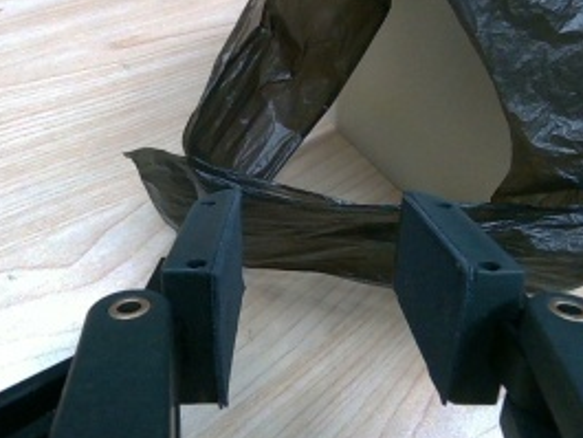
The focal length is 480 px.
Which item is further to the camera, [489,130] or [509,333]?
[489,130]

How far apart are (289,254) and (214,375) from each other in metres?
0.069

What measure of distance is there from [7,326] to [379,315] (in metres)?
0.123

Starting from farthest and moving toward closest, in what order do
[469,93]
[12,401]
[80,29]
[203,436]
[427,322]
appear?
[80,29] → [469,93] → [203,436] → [427,322] → [12,401]

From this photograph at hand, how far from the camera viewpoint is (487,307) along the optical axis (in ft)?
0.250

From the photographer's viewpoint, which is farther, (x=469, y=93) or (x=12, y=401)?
(x=469, y=93)

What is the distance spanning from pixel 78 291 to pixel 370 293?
10.3 cm

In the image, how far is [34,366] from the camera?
140mm

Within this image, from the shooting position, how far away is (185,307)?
0.073 meters

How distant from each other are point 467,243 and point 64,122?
0.590 ft

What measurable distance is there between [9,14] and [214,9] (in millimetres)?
108

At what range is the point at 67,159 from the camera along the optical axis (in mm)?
189

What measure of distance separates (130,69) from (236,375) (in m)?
0.158

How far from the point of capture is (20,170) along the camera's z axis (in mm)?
181

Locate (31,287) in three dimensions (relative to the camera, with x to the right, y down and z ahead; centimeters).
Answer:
(-8.6, 2.3, 15.4)

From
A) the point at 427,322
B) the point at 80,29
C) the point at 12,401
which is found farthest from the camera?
the point at 80,29

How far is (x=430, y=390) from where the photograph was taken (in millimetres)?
159

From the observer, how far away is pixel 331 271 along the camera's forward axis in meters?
0.147

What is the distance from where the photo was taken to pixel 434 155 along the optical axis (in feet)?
0.608

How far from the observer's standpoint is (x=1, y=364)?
0.454 ft

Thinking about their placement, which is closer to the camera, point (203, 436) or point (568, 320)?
point (568, 320)

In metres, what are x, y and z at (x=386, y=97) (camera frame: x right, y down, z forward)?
(0.037, -0.048, 0.190)

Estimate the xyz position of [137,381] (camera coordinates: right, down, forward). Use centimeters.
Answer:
(-1.8, 1.9, 5.5)
